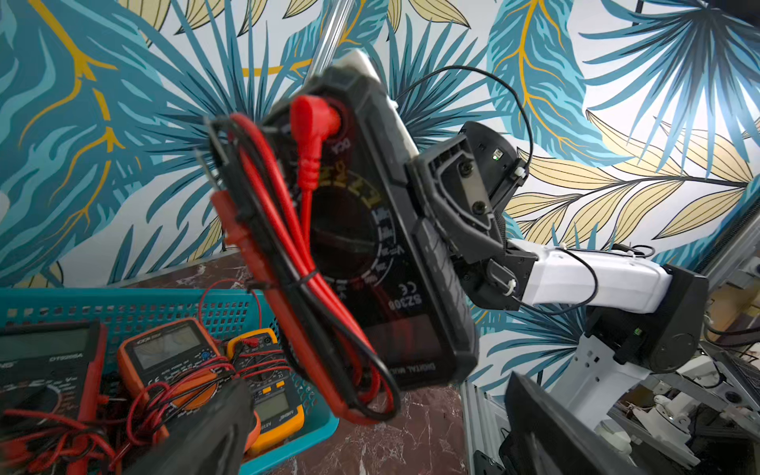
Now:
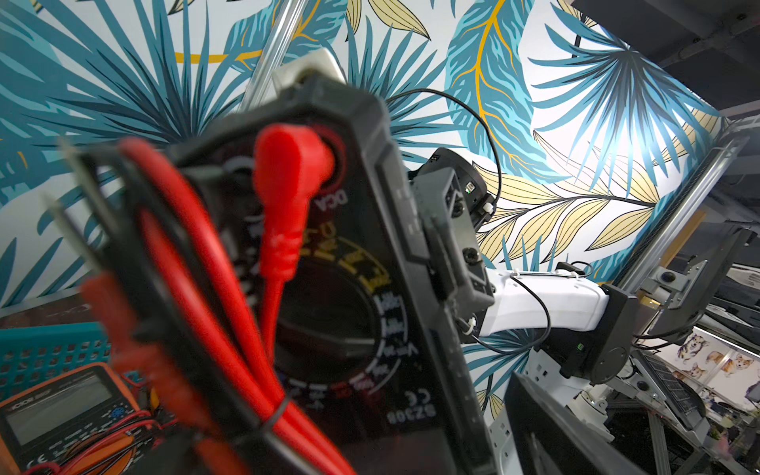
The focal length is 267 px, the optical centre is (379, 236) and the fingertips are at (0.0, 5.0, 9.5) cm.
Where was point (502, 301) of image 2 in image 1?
[546, 270]
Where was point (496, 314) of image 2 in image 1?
[539, 283]
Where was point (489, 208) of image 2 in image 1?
[520, 172]
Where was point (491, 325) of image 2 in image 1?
[534, 294]
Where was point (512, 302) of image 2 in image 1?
[556, 272]
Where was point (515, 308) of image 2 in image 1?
[560, 279]
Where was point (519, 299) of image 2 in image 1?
[564, 271]
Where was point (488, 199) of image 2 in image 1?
[519, 164]
